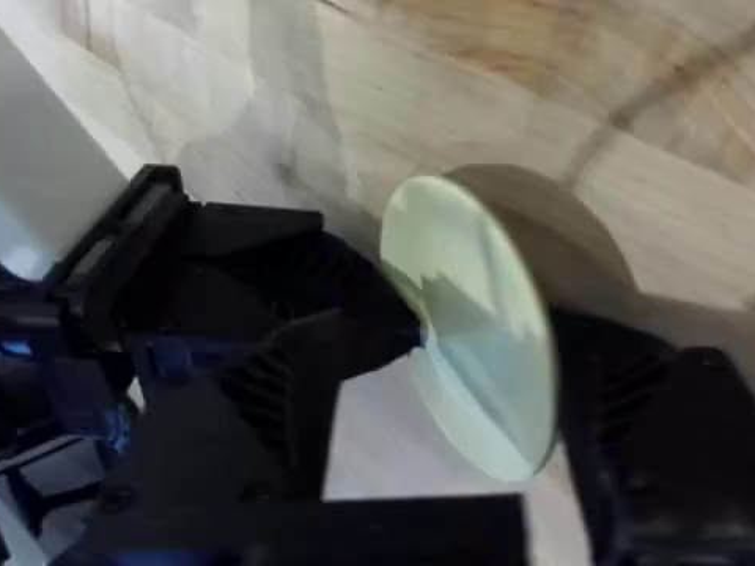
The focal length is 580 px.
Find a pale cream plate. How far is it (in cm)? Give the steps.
Location: (455, 268)
Endpoints: (433, 178), (516, 479)
Size in the image = sqrt((516 - 433)^2 + (479 - 178)^2) = 312 px
True size: about 10.9 cm
Distance from the camera = focal length * true size / size in the image = 580 * 10.9 / 312 = 20.3 cm
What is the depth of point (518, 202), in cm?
20.8
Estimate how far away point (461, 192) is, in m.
0.185
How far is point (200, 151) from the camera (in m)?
0.328
